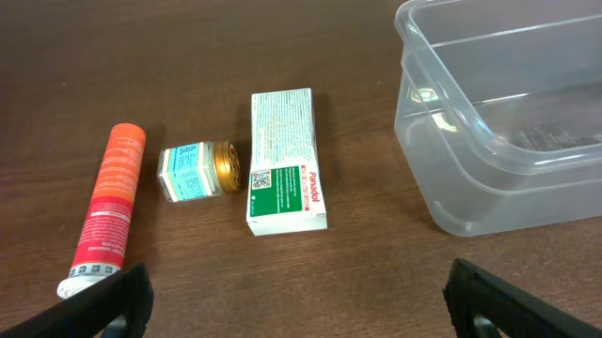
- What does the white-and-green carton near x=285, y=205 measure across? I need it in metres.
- About 0.046 m.
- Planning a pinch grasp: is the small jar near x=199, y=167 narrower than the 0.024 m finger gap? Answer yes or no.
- no
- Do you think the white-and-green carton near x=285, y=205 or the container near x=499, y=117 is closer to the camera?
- Closer: the white-and-green carton
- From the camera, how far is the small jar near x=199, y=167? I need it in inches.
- Approximately 8.3 in.
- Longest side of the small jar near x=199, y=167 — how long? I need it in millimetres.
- It's about 57 mm long.
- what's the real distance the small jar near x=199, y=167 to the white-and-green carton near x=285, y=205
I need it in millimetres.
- Just about 66 mm.
